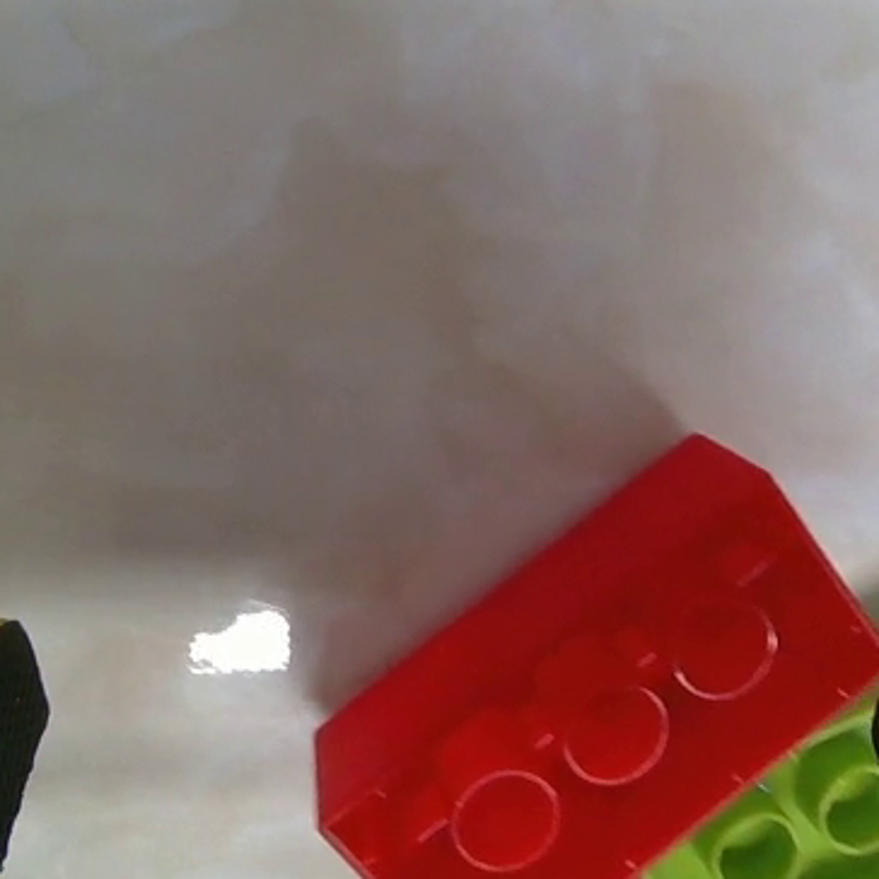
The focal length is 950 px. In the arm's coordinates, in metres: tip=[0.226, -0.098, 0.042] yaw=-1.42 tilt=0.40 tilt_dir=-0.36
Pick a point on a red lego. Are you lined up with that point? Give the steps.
Red lego: pixel (604, 706)
Spot straight below the gripper: (406, 560)
Offset right in the image ≈ 0.021 m
Offset up in the image ≈ -0.012 m
Image right, in the arm's axes = (cos(yaw), sin(yaw)) = (cos(-1.42), sin(-1.42)) = (0.150, -0.989)
Image up, in the arm's axes = (-sin(yaw), cos(yaw)) = (0.989, 0.150)
Move = offset right · image right + offset up · image up = 0.021 · (0.150, -0.989) + (-0.012) · (0.989, 0.150) = (-0.009, -0.023) m
Target = tip + move = (0.226, -0.098) + (-0.009, -0.023) = (0.217, -0.121) m
Length of the move = √((-0.009)² + (-0.023)²) = 0.025 m
Lined up (within 0.02 m)? 0.025 ≥ 0.02, so no
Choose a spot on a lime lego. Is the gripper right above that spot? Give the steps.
Lime lego: pixel (802, 815)
Spot straight below the gripper: (406, 560)
Offset right in the image ≈ 0.053 m
Offset up in the image ≈ -0.036 m
Image right, in the arm's axes = (cos(yaw), sin(yaw)) = (cos(-1.42), sin(-1.42)) = (0.150, -0.989)
Image up, in the arm's axes = (-sin(yaw), cos(yaw)) = (0.989, 0.150)
Move = offset right · image right + offset up · image up = 0.053 · (0.150, -0.989) + (-0.036) · (0.989, 0.150) = (-0.028, -0.058) m
Target = tip + move = (0.226, -0.098) + (-0.028, -0.058) = (0.198, -0.156) m
Length of the move = √((-0.028)² + (-0.058)²) = 0.064 m
Lined up (within 0.02 m)? 0.064 ≥ 0.02, so no
